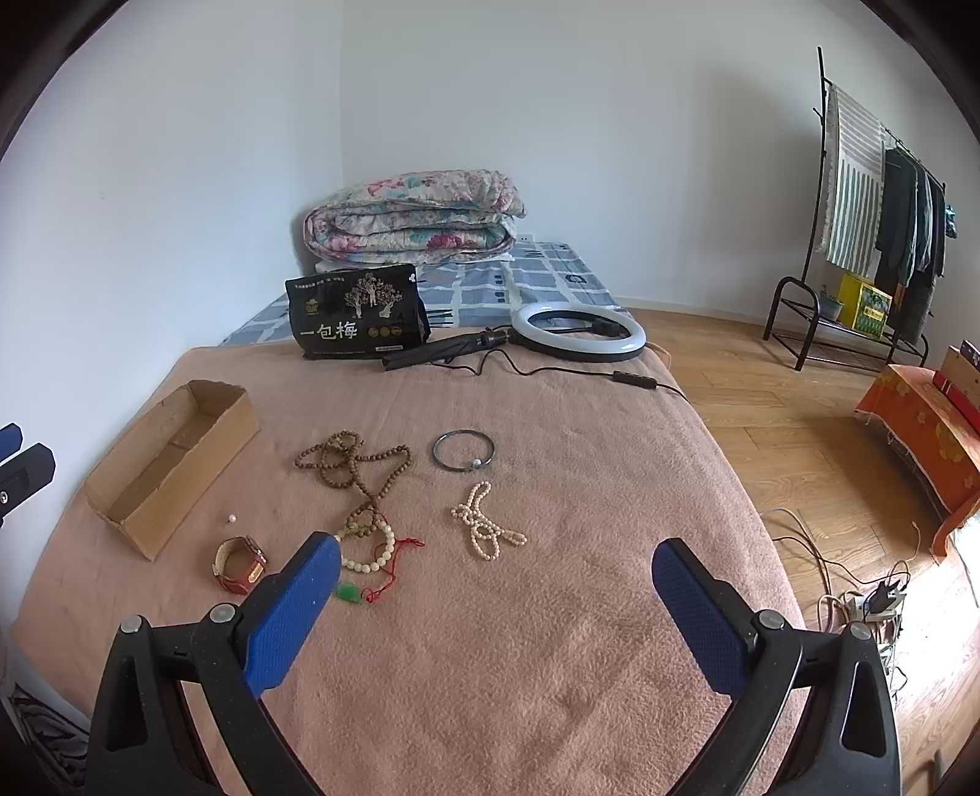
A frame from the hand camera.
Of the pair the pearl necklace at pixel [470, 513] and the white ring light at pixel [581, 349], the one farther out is the white ring light.
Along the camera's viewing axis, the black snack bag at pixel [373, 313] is 56.1 cm out.
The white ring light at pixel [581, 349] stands 3.4 cm high.
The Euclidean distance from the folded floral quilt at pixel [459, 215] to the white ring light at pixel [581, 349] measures 78.0 cm.
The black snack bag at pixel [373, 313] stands 14.3 cm high.
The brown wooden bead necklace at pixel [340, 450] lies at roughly 41.6 cm from the camera.
